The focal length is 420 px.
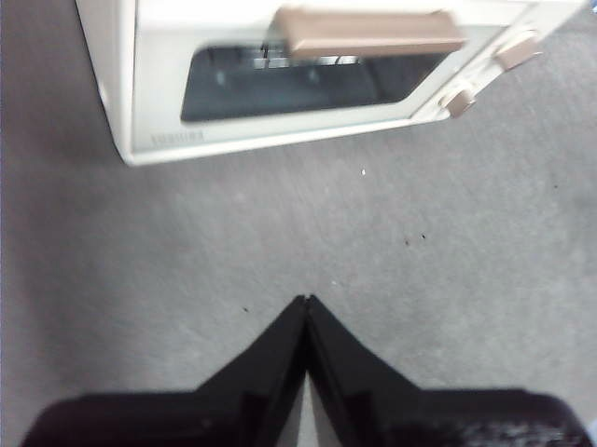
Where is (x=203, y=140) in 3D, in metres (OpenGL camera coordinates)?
(-0.085, 0.070, -0.353)

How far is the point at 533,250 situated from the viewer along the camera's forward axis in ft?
1.697

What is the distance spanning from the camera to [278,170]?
0.424 metres

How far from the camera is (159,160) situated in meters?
0.351

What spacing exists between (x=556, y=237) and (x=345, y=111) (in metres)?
0.338

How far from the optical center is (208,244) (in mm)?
372

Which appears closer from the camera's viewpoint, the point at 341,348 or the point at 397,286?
the point at 341,348

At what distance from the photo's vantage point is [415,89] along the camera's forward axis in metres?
0.401

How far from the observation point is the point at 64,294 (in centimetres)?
31.9

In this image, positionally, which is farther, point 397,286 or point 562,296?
point 562,296

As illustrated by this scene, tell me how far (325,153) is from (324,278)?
0.138m

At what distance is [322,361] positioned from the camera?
0.299ft

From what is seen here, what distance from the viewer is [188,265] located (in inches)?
14.17

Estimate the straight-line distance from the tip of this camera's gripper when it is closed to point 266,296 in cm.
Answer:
25.7

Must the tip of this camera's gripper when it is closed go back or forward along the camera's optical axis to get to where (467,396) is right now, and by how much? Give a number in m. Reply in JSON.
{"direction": "back", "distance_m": 0.067}

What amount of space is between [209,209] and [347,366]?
315 mm

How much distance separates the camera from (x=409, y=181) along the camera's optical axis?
48.4 cm

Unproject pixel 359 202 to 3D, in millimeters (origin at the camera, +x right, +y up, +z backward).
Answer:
(57, 23, -447)

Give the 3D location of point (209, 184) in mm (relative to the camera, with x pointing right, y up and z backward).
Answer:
(-89, 36, -391)

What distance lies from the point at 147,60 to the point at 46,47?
20.7 cm

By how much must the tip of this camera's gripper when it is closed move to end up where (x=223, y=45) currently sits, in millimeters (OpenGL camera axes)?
(-49, 135, -126)

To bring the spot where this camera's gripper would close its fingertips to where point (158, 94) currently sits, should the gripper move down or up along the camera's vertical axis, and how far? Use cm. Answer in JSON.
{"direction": "up", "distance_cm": 11.3}

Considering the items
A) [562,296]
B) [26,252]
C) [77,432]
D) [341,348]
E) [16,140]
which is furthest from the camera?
[562,296]

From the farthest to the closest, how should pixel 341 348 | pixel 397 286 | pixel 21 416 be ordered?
pixel 397 286 > pixel 21 416 > pixel 341 348

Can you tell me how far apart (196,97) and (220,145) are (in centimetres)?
8.0

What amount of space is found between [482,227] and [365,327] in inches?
8.06

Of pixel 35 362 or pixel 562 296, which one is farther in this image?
pixel 562 296
